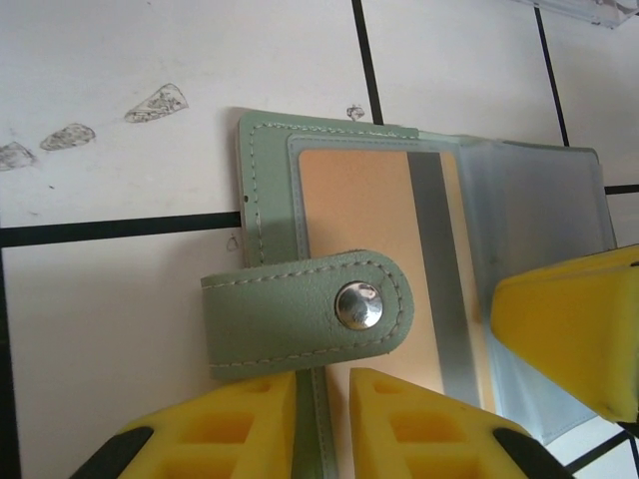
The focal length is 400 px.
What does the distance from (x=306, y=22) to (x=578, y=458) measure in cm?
17.8

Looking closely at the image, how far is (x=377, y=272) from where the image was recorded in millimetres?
77

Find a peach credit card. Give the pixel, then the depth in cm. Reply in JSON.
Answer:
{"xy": [364, 220], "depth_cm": 10.9}

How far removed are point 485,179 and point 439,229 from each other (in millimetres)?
31

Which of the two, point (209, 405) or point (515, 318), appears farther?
point (515, 318)

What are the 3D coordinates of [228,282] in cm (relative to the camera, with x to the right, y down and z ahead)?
(-1.7, 0.8, 7.7)

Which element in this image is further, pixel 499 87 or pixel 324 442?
pixel 499 87

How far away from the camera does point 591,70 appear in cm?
18.9

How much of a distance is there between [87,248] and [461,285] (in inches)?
3.98

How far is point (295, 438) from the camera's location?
0.093m

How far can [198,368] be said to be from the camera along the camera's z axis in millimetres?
90

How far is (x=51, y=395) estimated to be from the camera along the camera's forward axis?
0.253ft

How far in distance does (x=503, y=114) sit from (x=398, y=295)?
113mm

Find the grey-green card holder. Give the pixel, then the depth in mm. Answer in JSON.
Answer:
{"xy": [268, 200], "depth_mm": 98}

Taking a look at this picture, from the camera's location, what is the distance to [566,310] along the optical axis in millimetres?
93

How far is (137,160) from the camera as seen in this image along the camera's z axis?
0.091 meters

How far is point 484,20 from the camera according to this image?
0.157 metres

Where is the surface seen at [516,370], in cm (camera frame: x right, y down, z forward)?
(6.4, 4.1, 12.6)

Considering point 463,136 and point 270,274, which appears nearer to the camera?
point 270,274
